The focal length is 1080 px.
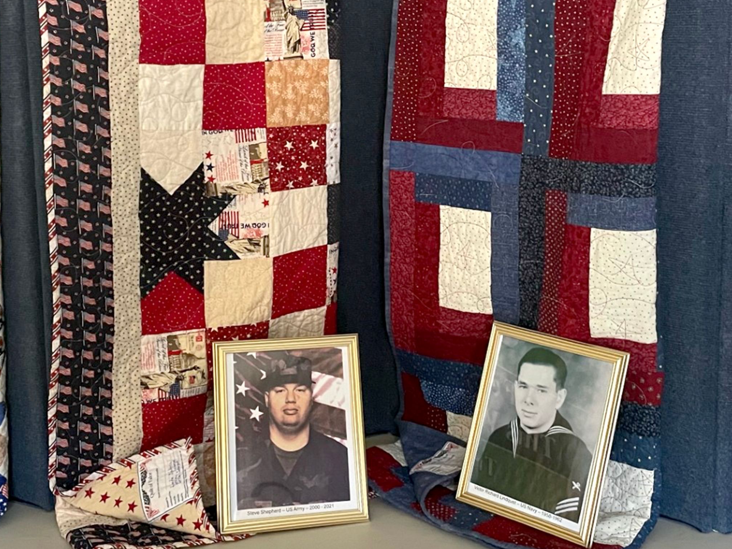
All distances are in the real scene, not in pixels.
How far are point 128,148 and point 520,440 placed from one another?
2.17 feet

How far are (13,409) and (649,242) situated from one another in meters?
0.89

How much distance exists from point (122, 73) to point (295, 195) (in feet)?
1.01

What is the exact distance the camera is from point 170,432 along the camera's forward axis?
1550 mm

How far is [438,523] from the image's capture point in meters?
1.47

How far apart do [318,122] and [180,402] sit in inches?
17.8

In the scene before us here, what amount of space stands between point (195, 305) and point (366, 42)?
0.47 metres

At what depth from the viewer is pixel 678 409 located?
143 centimetres

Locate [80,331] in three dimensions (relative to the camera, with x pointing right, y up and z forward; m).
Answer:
(-0.38, -0.08, 1.46)

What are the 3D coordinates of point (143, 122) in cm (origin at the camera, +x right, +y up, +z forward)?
(-30, 20, 146)

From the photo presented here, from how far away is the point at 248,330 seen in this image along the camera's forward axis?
1579 millimetres

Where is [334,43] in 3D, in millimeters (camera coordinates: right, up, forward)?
(-47, 341, 1583)

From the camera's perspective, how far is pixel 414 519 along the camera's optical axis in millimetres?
1508

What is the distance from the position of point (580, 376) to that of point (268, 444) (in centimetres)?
44

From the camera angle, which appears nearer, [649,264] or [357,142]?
[649,264]

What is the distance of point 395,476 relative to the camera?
63.0 inches

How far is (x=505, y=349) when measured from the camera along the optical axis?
1.51 m

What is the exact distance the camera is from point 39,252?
1.47 metres

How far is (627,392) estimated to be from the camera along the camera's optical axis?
56.4 inches

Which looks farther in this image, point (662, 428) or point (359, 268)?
point (359, 268)
